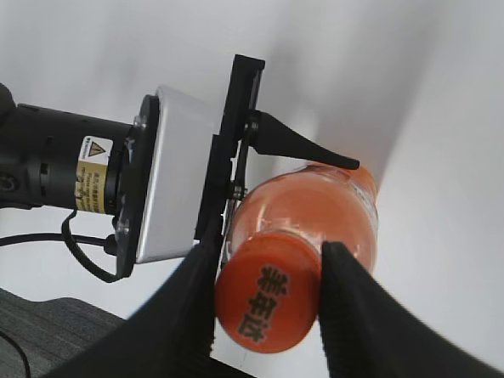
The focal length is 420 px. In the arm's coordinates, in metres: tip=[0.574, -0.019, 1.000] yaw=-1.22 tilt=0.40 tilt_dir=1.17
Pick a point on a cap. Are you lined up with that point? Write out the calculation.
Cap: pixel (268, 293)
Where the gripper would land: (269, 275)
Offset right in the picture ≈ 0.002 m
Offset up in the picture ≈ -0.001 m
Picture right, in the arm's axes = (cos(yaw), sin(yaw)) = (cos(-1.22), sin(-1.22)) = (0.344, -0.939)
Picture up, in the arm's axes = (-sin(yaw), cos(yaw)) = (0.939, 0.344)
Move = offset right × picture right + offset up × picture up = 0.002 × (0.344, -0.939) + (-0.001) × (0.939, 0.344) = (0.000, -0.002) m
New position = tip + move = (0.574, -0.019) + (0.000, -0.002) = (0.574, -0.021) m
Distance to move = √(0.000² + (-0.002)²) = 0.002 m
Lined up (within 0.02 m)? 0.002 < 0.02, so yes
